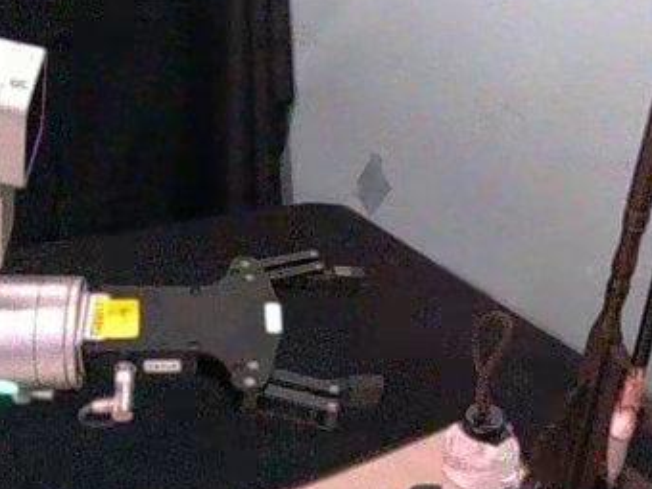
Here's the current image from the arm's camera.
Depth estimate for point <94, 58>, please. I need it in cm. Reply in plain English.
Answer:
The estimated depth of point <94, 58> from the camera is 91.3 cm.
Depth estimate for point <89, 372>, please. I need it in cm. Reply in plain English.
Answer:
The estimated depth of point <89, 372> from the camera is 39.3 cm.
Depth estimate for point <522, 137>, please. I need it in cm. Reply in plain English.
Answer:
The estimated depth of point <522, 137> from the camera is 64.6 cm.
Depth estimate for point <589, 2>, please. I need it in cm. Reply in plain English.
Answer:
The estimated depth of point <589, 2> from the camera is 55.5 cm.
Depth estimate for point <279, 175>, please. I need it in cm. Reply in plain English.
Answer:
The estimated depth of point <279, 175> from the camera is 105.9 cm.
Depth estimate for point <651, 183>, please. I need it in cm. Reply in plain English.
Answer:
The estimated depth of point <651, 183> from the camera is 35.0 cm.
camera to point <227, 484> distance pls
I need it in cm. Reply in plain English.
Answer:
Looking through the camera, point <227, 484> is about 48.7 cm away.
